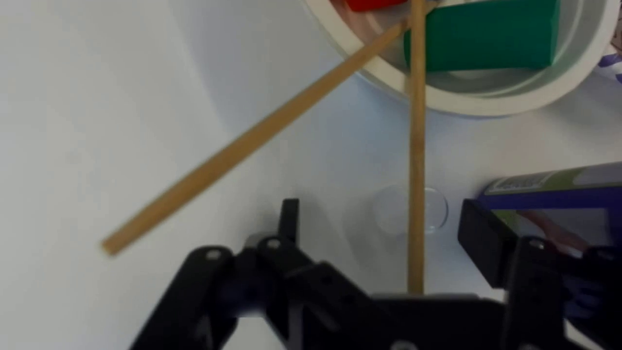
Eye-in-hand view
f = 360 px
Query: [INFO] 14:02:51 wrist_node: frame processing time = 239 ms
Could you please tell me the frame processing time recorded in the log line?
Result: The recorded frame processing time is 239 ms.
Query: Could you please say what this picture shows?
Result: The picture shows two thin wooden sticks reaching from a white bowl with green and red items in it, with black gripper parts at the bottom edge.
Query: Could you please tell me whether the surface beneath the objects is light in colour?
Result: Yes, the surface is white or light grey.
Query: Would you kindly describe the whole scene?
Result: A pale surface holds a round white container with a green cylinder and something red inside, and two slender wooden sticks extend out from it. A small clear round object lies on the surface, and a purple and green item sits at the right. Black gripper parts fill much of the lower edge of the view.
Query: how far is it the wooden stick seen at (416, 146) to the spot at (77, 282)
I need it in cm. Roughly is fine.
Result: roughly 15 cm
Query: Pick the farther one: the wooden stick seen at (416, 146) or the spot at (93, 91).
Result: the spot at (93, 91)
